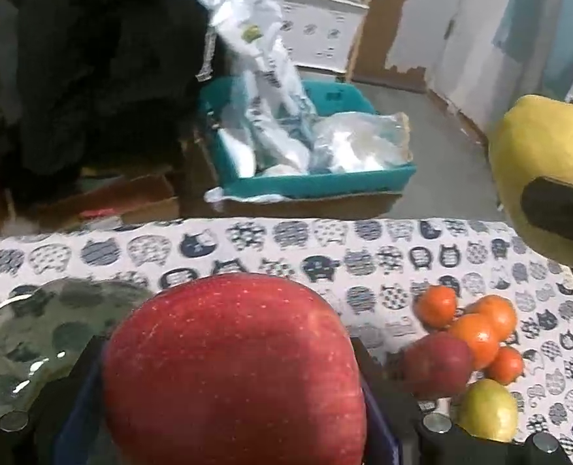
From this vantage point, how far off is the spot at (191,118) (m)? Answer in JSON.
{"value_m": 0.640}

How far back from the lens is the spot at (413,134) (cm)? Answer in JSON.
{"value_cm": 158.6}

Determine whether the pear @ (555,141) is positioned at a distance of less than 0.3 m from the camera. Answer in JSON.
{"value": true}

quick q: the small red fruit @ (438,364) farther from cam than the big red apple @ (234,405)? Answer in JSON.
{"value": true}

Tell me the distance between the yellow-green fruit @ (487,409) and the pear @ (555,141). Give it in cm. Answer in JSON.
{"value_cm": 30.1}

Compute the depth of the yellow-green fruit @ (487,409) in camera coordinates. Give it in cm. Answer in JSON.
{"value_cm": 32.8}

